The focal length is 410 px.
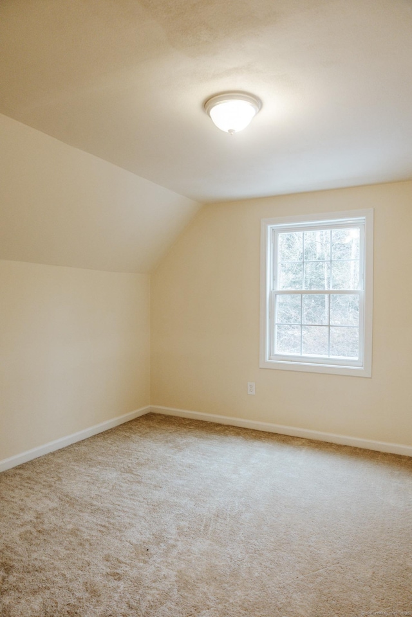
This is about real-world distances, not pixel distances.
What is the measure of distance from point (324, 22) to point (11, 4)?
3.71ft

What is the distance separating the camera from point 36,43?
165 centimetres

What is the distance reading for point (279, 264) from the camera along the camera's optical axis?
4168 mm

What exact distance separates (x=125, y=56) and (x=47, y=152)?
114cm

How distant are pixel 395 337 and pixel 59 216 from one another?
2.98m

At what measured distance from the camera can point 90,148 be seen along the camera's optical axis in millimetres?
2773

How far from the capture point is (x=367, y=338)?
365 centimetres

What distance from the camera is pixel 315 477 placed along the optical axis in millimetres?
3043

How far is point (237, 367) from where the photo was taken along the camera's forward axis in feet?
14.0

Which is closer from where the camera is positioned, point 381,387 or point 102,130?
point 102,130

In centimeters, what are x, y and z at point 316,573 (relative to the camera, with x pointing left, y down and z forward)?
(-54, 129, 197)

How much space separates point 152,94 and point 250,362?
2807 mm

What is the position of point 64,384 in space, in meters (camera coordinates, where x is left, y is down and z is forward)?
(1.28, 0.69, 3.67)

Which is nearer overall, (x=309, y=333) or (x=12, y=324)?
(x=12, y=324)

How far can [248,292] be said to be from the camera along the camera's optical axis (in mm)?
4211

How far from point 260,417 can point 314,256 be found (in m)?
1.71

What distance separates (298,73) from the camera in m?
1.87

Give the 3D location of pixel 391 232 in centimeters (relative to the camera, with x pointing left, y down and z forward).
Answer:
(-161, -66, 355)

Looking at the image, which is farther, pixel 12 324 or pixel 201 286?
pixel 201 286

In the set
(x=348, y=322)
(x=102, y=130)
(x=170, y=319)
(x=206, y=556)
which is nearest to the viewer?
(x=206, y=556)

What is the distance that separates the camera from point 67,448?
11.7 feet

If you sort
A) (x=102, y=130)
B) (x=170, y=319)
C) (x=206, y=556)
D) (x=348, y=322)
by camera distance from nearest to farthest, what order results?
(x=206, y=556) < (x=102, y=130) < (x=348, y=322) < (x=170, y=319)

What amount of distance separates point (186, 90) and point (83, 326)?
98.2 inches
